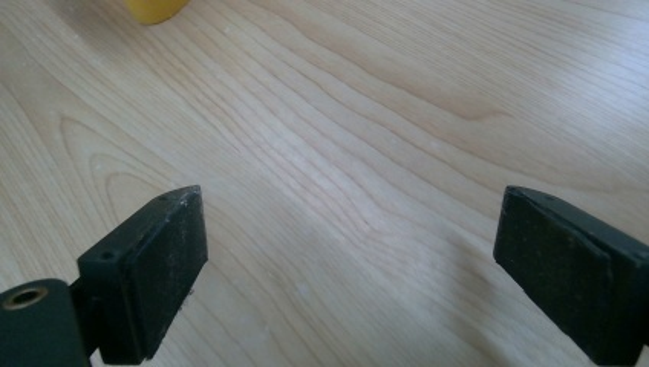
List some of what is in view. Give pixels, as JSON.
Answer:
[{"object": "orange bowl", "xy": [156, 8]}]

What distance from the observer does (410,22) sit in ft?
0.543

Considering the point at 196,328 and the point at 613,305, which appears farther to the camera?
the point at 196,328

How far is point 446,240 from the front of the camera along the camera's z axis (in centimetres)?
11.5

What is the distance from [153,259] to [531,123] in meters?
0.141

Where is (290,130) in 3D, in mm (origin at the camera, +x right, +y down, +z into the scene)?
(-14, -22, 142)

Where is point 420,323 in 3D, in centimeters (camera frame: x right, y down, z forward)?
(3.0, 4.4, 10.4)

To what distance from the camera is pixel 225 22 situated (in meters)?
0.179

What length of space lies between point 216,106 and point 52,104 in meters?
0.085

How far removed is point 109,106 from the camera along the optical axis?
159mm

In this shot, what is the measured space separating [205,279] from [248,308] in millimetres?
19

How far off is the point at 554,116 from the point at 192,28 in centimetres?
18.0

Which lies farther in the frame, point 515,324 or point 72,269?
point 72,269

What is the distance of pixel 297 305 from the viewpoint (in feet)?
0.362

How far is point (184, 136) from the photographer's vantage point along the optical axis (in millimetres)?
146

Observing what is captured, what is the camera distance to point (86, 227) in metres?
0.131

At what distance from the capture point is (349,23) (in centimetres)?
16.9

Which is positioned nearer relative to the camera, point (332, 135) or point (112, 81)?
point (332, 135)
